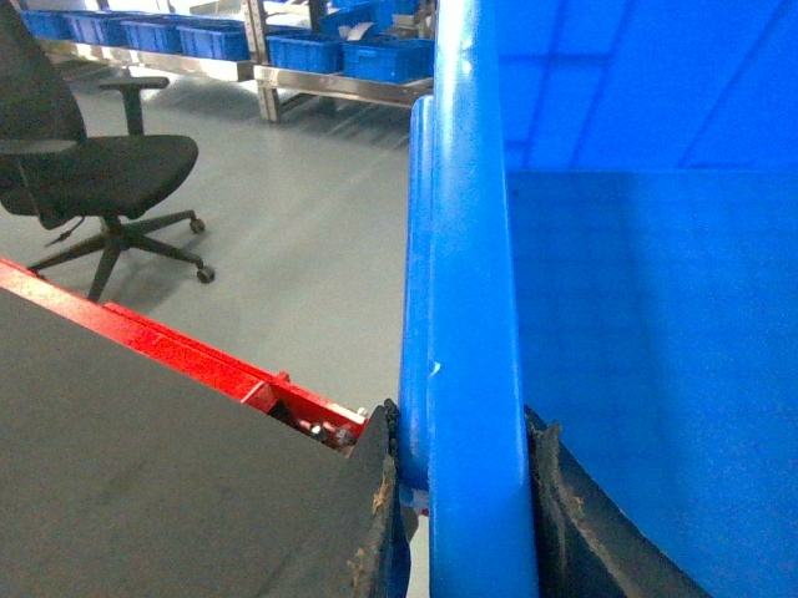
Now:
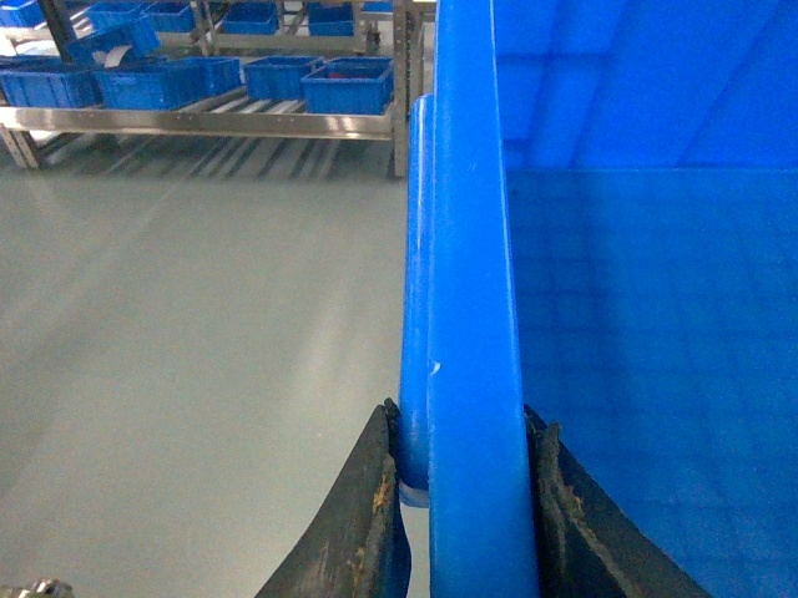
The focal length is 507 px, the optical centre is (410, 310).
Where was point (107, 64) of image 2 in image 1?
[350, 37]
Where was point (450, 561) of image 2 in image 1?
on the gripper
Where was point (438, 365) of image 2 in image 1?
moved
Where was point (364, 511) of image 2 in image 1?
on the gripper
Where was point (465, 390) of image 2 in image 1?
moved
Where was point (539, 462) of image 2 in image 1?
on the gripper
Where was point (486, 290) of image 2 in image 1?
moved
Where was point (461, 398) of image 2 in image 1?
moved
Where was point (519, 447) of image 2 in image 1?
on the gripper
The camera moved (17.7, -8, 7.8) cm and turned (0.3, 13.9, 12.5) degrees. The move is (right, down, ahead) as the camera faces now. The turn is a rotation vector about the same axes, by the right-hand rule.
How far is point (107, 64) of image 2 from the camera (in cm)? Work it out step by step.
Match in image 1: (350, 37)
Lens distortion: small
Corrected for the turn = (350, 37) rotated by (-0.3, -13.9, -12.5) degrees = (157, 55)
Disparity in x = 157 − 107 = 50 px
Pixels from centre = 157 − 410 = -253 px
Depth = (focal length × move right − pixels from centre × move ahead) ÷ disparity = (507 × 17.7 − (-253) × 7.8) ÷ 50 = (8973.9 − (-1973.4)) ÷ 50 = 10947.3 ÷ 50 = 218.9 cm
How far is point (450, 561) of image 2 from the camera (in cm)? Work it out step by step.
Match in image 1: it moves with the camera, so can't triangulate
Estimated depth ≈ 6.8 cm
